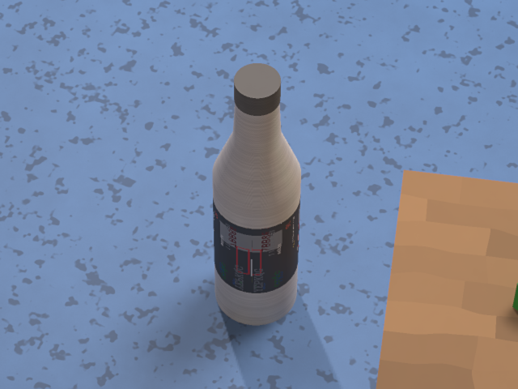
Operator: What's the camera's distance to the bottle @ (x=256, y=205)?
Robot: 122 cm.
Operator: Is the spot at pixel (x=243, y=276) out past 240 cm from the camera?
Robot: No.
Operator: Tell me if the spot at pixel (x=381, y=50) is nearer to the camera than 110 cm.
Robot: No.
